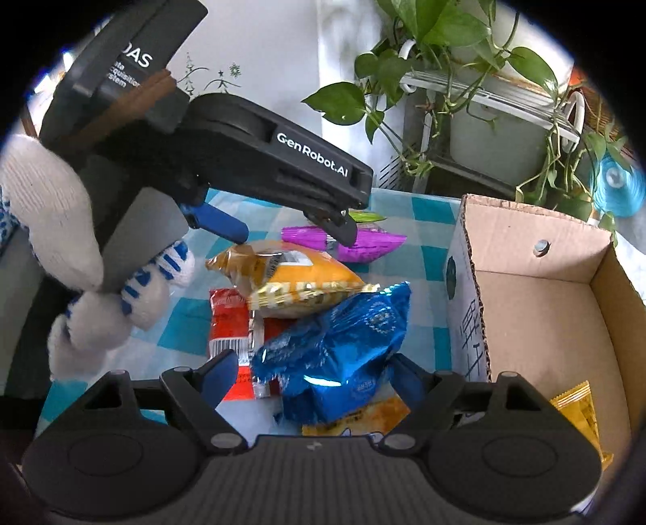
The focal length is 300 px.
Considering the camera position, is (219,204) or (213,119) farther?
(219,204)

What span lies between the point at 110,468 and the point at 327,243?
0.664 feet

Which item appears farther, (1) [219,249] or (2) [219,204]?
(2) [219,204]

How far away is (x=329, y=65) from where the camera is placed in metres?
0.293

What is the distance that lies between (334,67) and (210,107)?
0.970 ft

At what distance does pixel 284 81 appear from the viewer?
0.325 m

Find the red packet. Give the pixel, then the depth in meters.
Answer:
(230, 323), 0.205 meters

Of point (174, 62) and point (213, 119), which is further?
point (174, 62)

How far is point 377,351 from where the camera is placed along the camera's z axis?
0.123m

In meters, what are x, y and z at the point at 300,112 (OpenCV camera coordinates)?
(-0.017, -0.213, 0.348)

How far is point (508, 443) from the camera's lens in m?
0.046

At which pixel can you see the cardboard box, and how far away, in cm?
(537, 282), 24.0 cm

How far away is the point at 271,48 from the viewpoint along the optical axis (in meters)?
0.297

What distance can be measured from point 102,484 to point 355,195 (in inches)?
4.82

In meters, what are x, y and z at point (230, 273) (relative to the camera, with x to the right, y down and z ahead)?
(-0.062, -0.003, 0.219)

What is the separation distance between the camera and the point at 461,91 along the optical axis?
0.244 metres

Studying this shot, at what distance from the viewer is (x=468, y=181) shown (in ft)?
1.780

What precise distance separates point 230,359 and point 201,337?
13.1cm

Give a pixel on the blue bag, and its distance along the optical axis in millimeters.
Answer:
(335,355), 128 millimeters

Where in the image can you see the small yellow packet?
(359,418)

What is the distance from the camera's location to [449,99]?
0.252 meters
